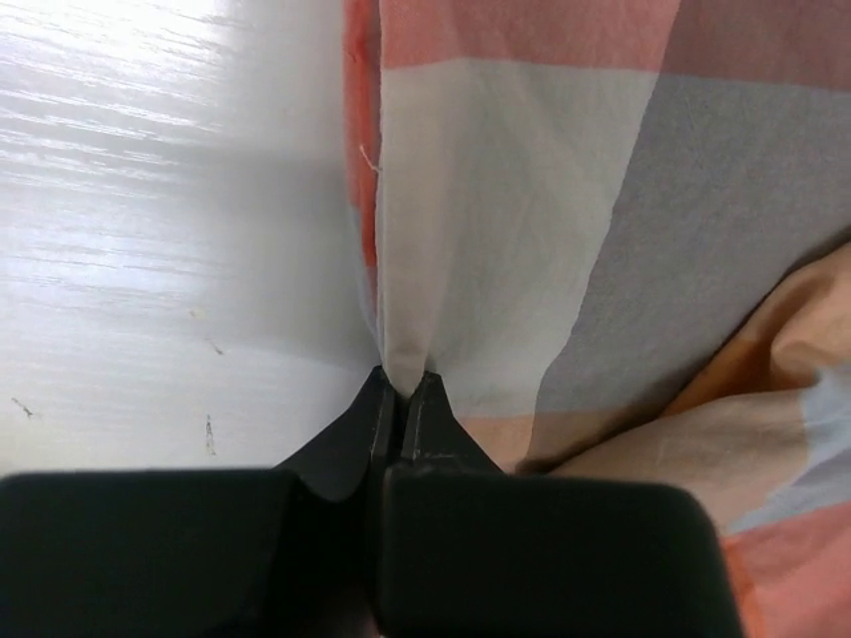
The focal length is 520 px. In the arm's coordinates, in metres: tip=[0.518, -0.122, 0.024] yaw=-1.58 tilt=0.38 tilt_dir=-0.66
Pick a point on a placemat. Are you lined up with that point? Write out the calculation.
Placemat: pixel (532, 200)
Spot straight below the gripper: (404, 381)
Error right in the picture ≈ 0.032 m
Error up in the picture ≈ 0.052 m
Picture right, in the arm's axes = (cos(yaw), sin(yaw)) = (cos(-1.58), sin(-1.58)) = (-0.009, -1.000)
Picture up, in the arm's axes = (-sin(yaw), cos(yaw)) = (1.000, -0.009)
Move = error right × picture right + error up × picture up = 0.032 × (-0.009, -1.000) + 0.052 × (1.000, -0.009) = (0.052, -0.032) m
Goal = tip + move = (0.518, -0.122) + (0.052, -0.032) = (0.570, -0.154) m
Length of the move = √(0.052² + (-0.032)²) = 0.061 m
Lined up (within 0.02 m)? 0.061 ≥ 0.02, so no
